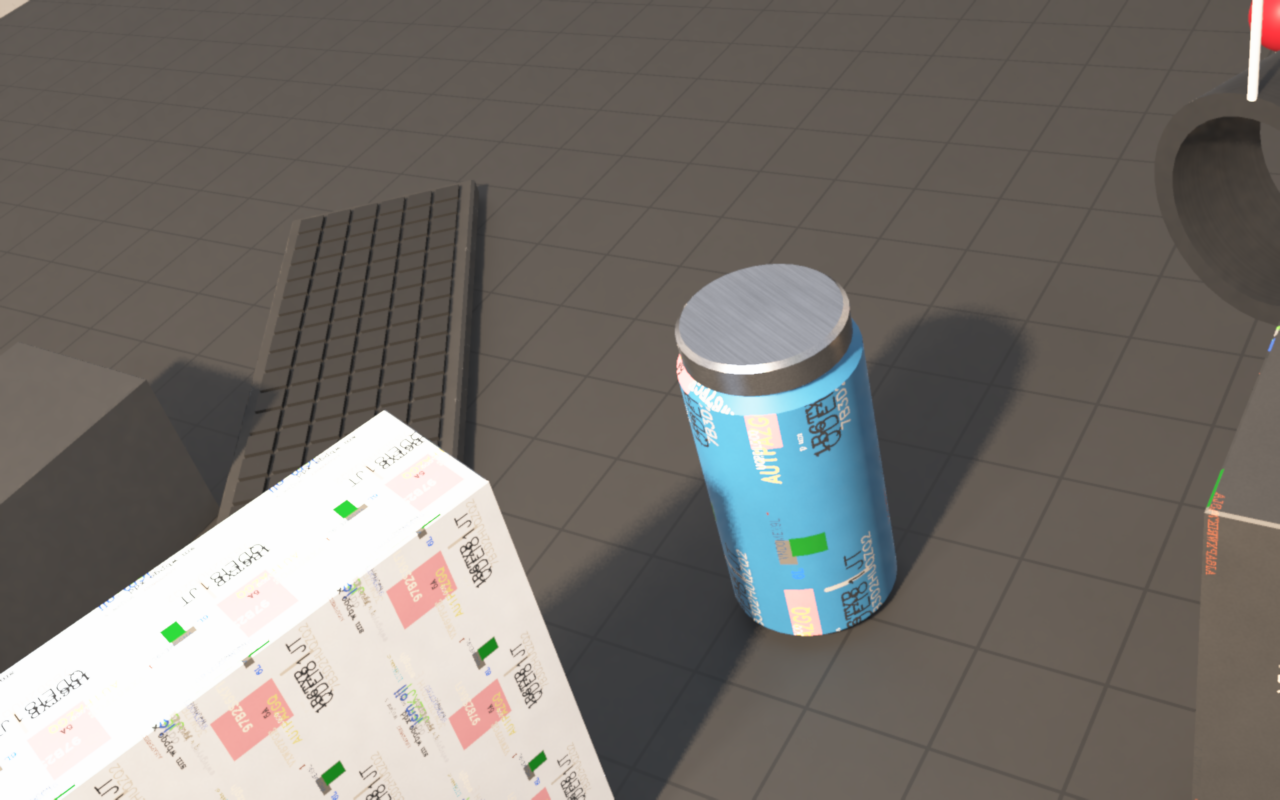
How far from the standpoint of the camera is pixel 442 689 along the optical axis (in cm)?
44.8

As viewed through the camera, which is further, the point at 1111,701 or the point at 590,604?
the point at 590,604

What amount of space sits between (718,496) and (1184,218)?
0.693 feet

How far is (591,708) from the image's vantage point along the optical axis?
1.980 ft

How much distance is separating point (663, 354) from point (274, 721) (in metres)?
0.411

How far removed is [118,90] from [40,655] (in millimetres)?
955

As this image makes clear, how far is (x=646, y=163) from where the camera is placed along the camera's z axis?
3.111ft

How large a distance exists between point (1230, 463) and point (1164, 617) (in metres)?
0.217

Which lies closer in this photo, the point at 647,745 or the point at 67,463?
the point at 647,745

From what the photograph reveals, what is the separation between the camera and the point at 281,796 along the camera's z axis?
1.376ft

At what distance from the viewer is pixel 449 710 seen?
1.488ft

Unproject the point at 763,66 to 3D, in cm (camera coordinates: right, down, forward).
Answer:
(8.9, -24.0, 101.8)

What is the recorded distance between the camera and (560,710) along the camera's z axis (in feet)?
1.611

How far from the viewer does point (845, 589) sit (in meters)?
0.585

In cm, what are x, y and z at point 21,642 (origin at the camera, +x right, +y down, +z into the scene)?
(-29.5, 11.6, 67.3)

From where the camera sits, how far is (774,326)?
1.734ft

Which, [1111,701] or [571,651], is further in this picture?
[571,651]
